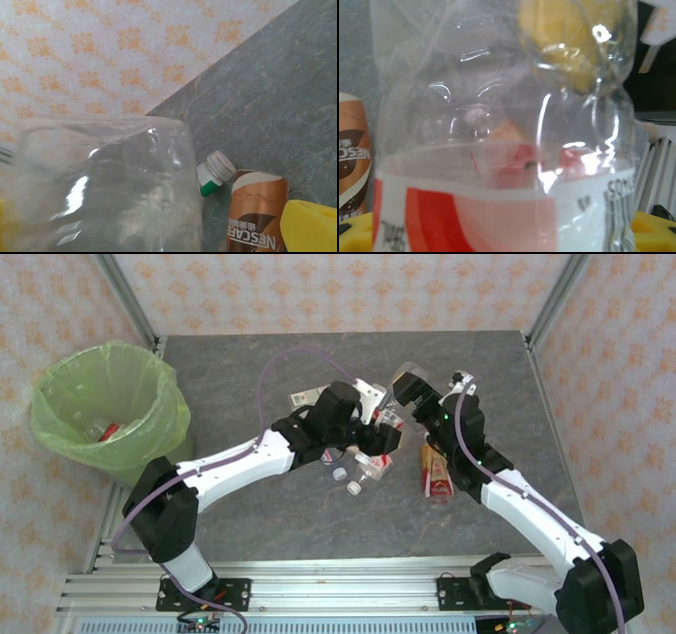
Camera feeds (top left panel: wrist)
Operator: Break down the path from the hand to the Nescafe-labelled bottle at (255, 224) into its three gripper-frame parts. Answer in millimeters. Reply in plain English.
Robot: Roughly 107 mm to the right, 145 mm down and 121 mm forward.
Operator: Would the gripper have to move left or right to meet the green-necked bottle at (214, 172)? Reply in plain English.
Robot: Should be right.
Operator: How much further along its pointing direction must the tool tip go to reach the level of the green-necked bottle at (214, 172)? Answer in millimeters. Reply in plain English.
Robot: 216 mm ahead.
